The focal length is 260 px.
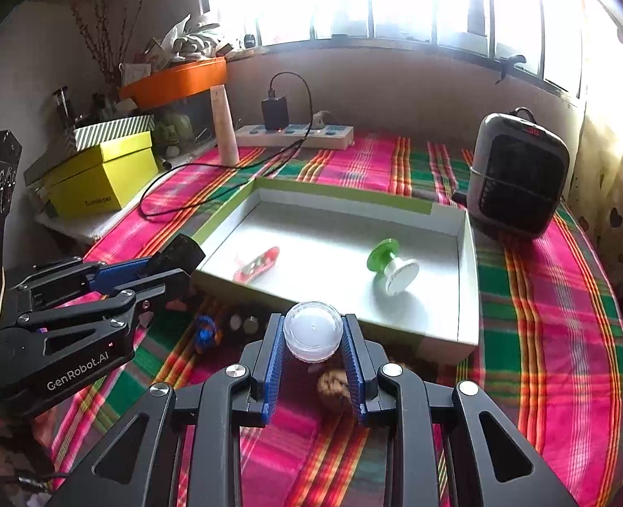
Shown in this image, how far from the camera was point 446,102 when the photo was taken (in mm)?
429

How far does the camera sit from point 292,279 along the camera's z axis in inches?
8.67

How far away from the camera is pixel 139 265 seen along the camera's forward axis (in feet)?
0.477

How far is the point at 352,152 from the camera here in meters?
0.421

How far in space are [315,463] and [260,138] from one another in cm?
51.1

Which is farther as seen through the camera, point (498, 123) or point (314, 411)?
point (498, 123)

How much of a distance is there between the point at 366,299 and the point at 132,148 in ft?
1.574

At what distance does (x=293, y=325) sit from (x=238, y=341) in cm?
7.6

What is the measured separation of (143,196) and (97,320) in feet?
1.180

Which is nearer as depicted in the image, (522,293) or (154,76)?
(522,293)

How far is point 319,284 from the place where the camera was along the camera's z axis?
0.215 meters

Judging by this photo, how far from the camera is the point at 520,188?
7.81 inches

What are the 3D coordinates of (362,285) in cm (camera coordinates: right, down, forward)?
(4.2, 2.6, 21.0)

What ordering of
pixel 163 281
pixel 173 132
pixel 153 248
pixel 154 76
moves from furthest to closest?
pixel 173 132 > pixel 154 76 > pixel 153 248 > pixel 163 281

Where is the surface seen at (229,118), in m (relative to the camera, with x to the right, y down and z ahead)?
(-0.134, -0.221, 0.364)

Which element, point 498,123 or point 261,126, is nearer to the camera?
point 498,123

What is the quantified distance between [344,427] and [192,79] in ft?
2.036

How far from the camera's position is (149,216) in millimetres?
324

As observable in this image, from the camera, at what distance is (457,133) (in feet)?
1.505

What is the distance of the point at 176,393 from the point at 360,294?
0.160 metres

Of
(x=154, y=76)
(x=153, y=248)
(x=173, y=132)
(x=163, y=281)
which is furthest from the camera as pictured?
(x=173, y=132)

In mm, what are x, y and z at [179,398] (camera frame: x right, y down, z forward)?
(-43, 47, 66)

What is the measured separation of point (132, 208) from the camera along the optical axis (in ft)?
1.182
